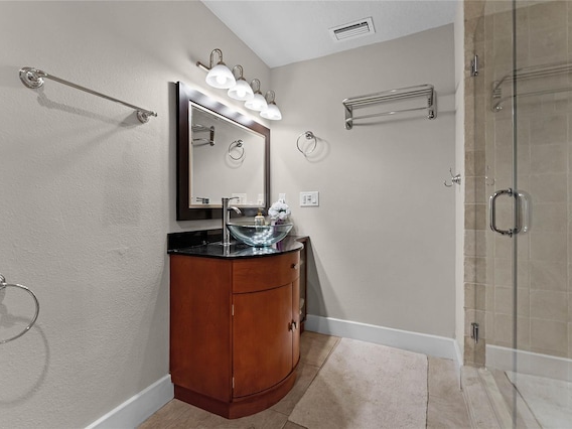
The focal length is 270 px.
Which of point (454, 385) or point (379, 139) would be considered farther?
point (379, 139)

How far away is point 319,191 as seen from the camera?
2.23 meters

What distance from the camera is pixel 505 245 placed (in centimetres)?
142

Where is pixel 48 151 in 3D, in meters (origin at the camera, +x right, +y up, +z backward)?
(-0.86, 0.23, -0.97)

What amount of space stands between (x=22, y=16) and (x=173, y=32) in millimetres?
715

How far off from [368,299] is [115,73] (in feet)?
6.90

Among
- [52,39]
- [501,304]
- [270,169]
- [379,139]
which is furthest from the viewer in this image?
[270,169]

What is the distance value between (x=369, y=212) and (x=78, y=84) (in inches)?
72.9

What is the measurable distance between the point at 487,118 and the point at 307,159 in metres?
1.22

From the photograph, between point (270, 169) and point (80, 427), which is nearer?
point (80, 427)

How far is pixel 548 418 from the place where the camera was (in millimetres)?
1169

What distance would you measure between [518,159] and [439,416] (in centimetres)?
135

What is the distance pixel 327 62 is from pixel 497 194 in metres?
1.62

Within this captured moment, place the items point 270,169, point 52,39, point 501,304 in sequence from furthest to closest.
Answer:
point 270,169 > point 501,304 > point 52,39

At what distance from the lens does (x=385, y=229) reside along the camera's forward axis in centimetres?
202

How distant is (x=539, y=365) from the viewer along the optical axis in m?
1.34

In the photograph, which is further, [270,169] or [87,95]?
[270,169]

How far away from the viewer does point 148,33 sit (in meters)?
1.34

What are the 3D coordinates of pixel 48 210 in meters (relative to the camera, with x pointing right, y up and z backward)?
(-0.86, 0.01, -0.97)

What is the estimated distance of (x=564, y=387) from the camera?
1.29m

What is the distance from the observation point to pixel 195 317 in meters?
1.36

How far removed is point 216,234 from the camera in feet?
5.89

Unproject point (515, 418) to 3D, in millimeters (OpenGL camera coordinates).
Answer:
(1005, -895, -1171)
